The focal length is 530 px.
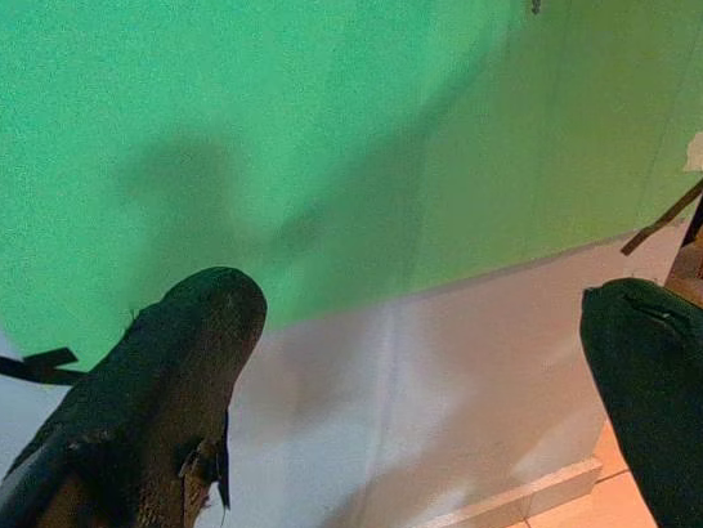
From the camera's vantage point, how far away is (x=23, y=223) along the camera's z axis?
304 mm

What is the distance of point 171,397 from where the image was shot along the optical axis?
6.8 centimetres

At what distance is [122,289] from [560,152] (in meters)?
0.34

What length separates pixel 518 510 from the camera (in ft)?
2.76

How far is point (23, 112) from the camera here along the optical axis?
10.60 inches

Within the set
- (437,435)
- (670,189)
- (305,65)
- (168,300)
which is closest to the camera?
(168,300)

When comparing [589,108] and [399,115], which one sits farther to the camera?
[589,108]

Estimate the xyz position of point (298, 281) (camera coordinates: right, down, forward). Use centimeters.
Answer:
(-4.0, 1.3, 39.8)

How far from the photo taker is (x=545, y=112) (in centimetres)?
37.3

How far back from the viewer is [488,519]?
83.3cm

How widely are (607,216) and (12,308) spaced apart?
47.6 centimetres

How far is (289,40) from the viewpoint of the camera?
0.29 metres

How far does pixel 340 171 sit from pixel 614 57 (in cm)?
21.4

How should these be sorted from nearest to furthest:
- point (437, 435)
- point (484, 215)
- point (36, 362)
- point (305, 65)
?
1. point (305, 65)
2. point (36, 362)
3. point (484, 215)
4. point (437, 435)

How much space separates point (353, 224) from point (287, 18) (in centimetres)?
14.9

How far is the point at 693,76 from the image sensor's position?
0.40 meters

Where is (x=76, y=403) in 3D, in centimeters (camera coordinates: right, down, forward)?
(-3.3, 1.7, 6.4)

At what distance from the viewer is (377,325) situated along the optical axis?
1.529 feet

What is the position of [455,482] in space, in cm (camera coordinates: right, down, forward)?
(15.4, 32.4, 76.7)

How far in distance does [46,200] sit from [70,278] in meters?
0.06

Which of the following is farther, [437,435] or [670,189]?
[437,435]

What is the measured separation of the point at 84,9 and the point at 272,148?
0.393 ft
